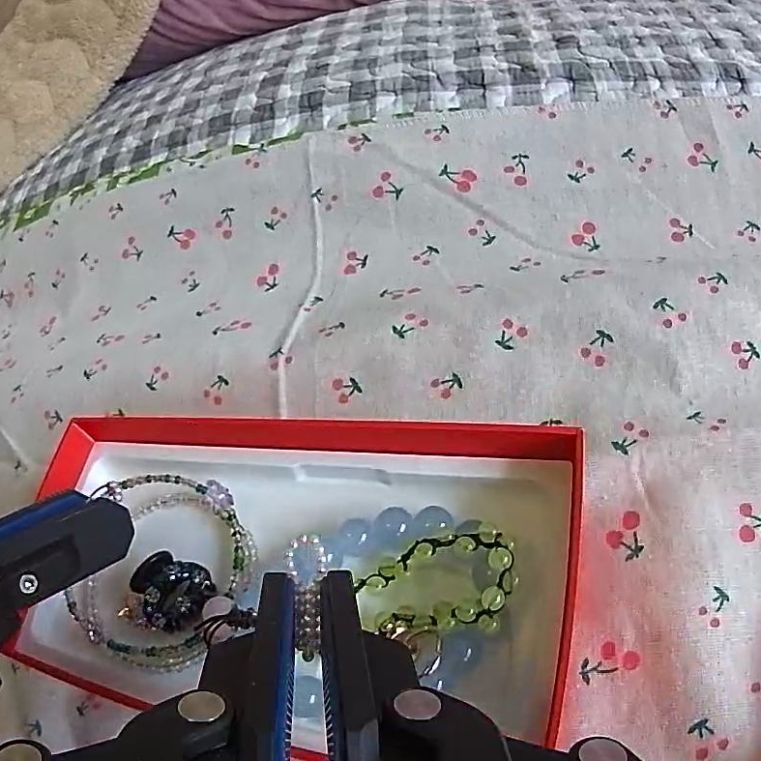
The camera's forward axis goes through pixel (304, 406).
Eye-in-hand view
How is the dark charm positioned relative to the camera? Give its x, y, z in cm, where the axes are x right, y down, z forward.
-4.2, 4.6, 17.0
